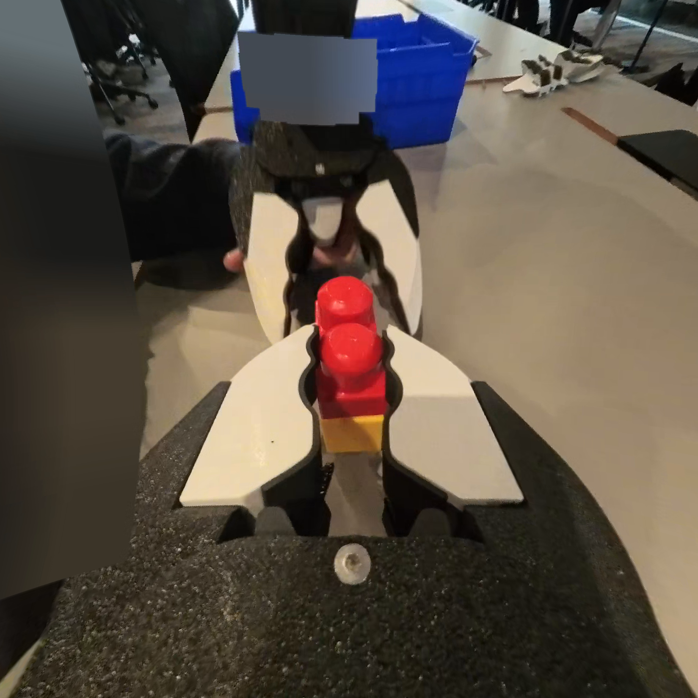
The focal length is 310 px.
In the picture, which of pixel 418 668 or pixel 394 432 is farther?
pixel 394 432

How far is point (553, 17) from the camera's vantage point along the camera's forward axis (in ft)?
7.889

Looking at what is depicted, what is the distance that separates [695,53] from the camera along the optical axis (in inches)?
111.66

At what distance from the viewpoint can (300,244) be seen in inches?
7.24

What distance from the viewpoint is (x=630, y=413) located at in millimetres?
191

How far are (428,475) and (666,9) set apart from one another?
20.041ft

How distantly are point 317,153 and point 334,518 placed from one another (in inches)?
8.20

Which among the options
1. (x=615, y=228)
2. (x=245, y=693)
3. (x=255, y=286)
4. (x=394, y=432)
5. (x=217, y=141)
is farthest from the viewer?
(x=615, y=228)

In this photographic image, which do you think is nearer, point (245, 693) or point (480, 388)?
point (245, 693)

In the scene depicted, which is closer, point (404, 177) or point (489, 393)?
point (489, 393)

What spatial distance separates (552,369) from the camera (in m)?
0.213

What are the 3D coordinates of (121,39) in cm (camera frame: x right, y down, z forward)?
(-191.1, -261.7, 264.3)

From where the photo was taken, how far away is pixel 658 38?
10.453 ft

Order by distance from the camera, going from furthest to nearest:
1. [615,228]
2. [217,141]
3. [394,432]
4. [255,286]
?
[615,228]
[217,141]
[255,286]
[394,432]

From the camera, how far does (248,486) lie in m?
0.064

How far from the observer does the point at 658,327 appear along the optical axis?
8.95 inches

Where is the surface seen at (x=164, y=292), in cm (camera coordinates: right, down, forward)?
(-17.0, -5.3, 28.6)

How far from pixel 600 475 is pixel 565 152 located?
420 millimetres

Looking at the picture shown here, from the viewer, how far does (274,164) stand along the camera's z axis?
0.177m

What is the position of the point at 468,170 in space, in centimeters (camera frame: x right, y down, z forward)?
(15.1, -22.4, 38.4)

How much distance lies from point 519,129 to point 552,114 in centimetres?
8.2

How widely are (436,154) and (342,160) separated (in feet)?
1.009

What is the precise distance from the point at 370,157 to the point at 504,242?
7.15 inches
